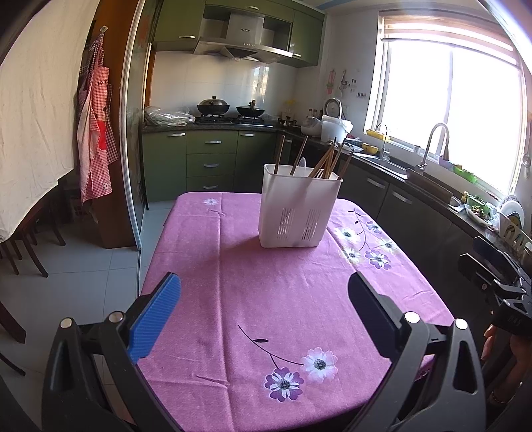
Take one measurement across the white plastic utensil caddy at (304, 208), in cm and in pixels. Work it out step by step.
Actual size ≈ 14.0 cm
Endpoints: (260, 205), (331, 211)
Size in the image = √((331 - 260)² + (211 - 205)²) = 71 px
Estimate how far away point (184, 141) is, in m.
1.606
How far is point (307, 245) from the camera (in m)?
0.433
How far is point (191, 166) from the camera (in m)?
1.751
